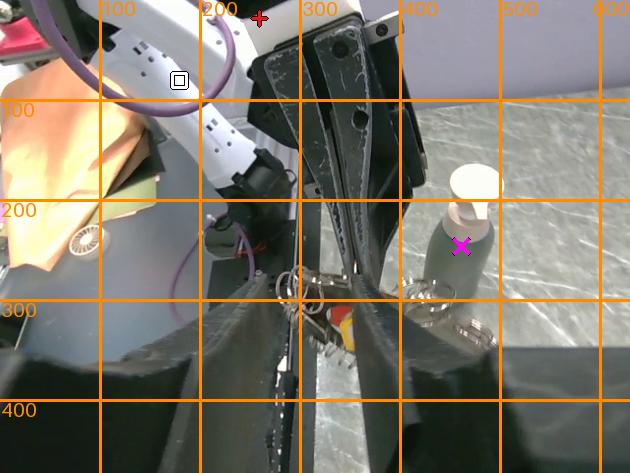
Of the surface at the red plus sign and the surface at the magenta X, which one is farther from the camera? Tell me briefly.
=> The surface at the magenta X, by depth.
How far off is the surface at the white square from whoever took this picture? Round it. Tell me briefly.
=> Maybe 16 inches.
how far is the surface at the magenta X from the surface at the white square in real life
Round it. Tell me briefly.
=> About 14 inches.
